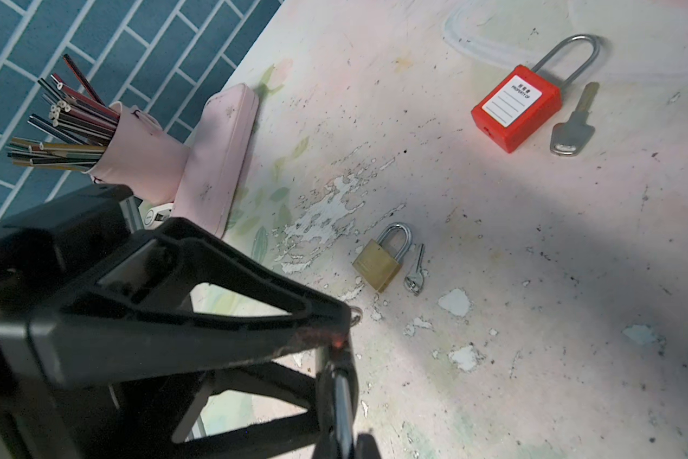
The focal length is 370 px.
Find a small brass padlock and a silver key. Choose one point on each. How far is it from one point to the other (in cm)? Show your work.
Small brass padlock: pixel (378, 266), depth: about 29.2 cm
Silver key: pixel (414, 280), depth: about 27.9 cm
Offset in the image plane: about 2.8 cm
Depth offset = 29.2 - 27.9 = 1.3 cm
Total distance = sqrt(offset in the image plane^2 + depth offset^2) = sqrt(2.8^2 + 1.3^2) = 3.1 cm
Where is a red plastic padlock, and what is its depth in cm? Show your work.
Position in the image: (522, 103)
Edges: (521, 65), (561, 107)
Size in the image = sqrt((561 - 521)^2 + (107 - 65)^2) = 58 px
Physical size: about 4.0 cm
Depth = focal length * physical size / size in the image = 370 * 4.0 / 58 = 25.5 cm
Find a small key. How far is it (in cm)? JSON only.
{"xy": [569, 138], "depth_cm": 24.9}
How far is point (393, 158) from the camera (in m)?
0.330
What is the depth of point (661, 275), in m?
0.199
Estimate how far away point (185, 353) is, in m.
0.101
